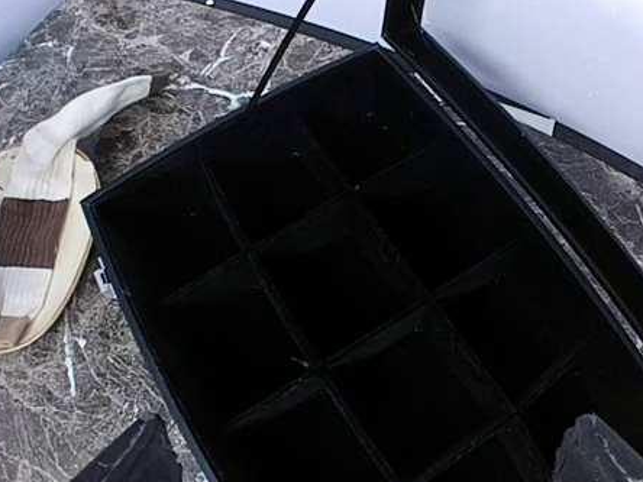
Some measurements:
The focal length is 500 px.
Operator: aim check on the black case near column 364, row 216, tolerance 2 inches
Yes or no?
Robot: No.
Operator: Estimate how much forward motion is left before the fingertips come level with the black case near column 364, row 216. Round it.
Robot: 22 centimeters.
